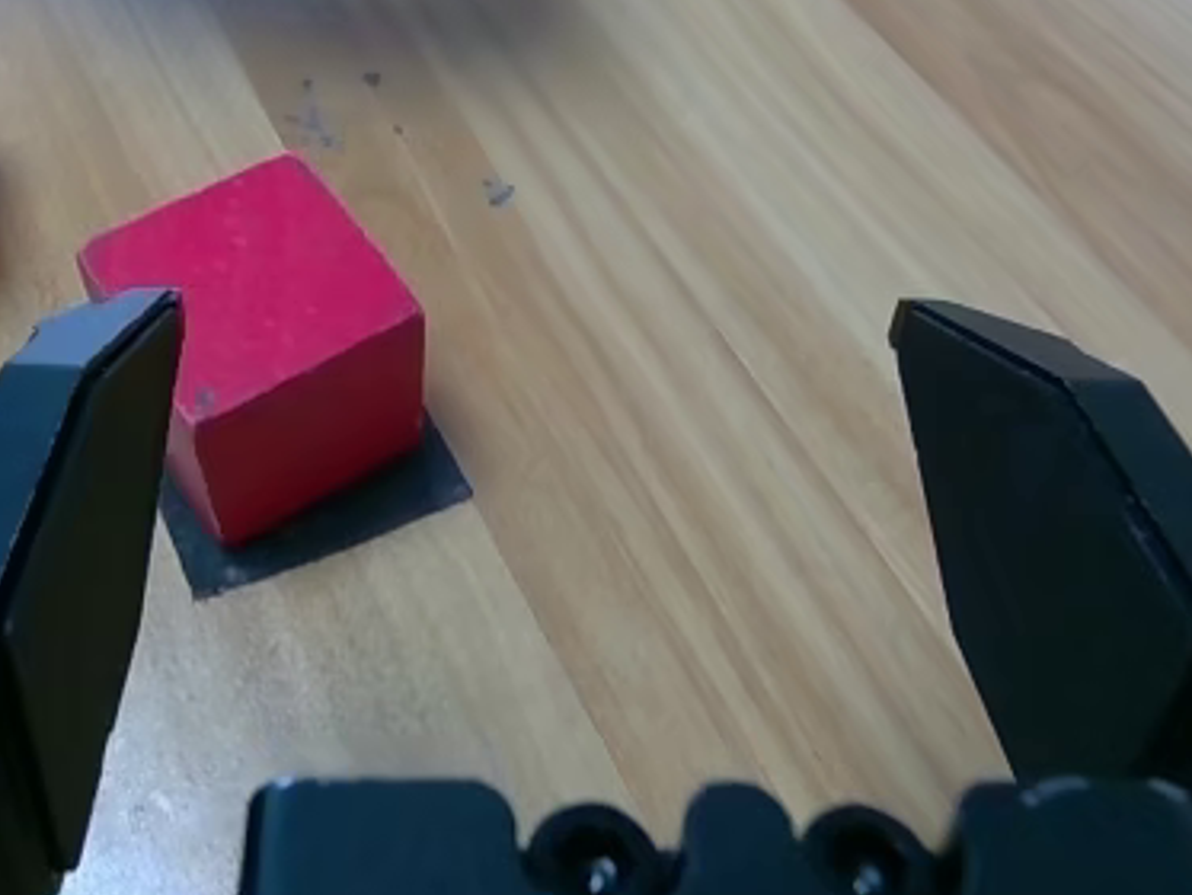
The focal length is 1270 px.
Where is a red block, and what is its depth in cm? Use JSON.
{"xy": [298, 391], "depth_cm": 19.1}
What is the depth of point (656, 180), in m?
0.263
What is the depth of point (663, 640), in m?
0.200
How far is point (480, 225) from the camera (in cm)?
25.5
